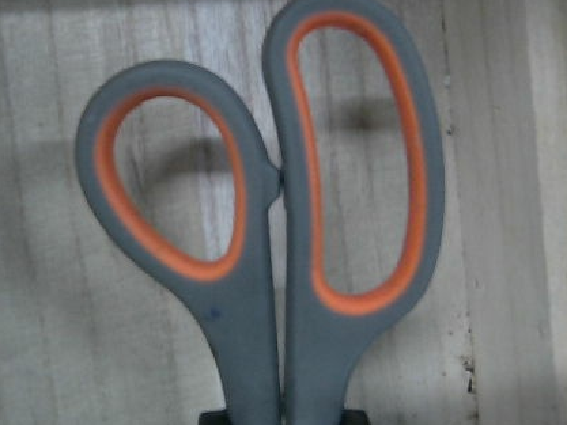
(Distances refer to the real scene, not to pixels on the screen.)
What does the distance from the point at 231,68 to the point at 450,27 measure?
6.2cm

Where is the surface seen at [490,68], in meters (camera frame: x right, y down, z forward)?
(0.053, -0.037, 0.167)

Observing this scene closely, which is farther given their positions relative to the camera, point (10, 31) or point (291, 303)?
point (10, 31)

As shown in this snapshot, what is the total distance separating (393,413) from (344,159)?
0.075m

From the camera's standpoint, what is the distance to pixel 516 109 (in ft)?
0.523

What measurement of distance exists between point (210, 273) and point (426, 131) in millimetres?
57

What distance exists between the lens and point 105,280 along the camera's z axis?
0.553ft

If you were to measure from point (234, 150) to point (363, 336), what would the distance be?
5.0 centimetres

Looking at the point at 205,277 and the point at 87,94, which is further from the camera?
the point at 87,94

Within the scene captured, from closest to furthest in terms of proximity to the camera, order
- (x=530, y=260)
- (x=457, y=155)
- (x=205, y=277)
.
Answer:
(x=205, y=277) → (x=530, y=260) → (x=457, y=155)

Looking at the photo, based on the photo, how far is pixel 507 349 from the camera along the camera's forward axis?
0.570 ft

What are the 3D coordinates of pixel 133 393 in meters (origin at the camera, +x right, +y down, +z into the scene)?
(-0.041, 0.050, 0.170)

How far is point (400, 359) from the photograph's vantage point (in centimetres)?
18.6

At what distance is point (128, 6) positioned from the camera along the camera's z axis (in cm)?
16.6

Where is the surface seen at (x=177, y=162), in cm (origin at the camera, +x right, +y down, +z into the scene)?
(-2.9, -1.4, 17.2)

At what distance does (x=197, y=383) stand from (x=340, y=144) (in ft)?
0.256

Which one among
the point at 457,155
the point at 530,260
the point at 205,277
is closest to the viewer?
the point at 205,277

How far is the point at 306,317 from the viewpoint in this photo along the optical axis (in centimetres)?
13.8

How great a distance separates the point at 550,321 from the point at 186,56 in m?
0.113

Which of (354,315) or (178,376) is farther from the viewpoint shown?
(178,376)

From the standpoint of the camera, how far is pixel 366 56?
18.0 cm

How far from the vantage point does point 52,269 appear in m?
0.166

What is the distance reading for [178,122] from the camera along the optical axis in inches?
6.75
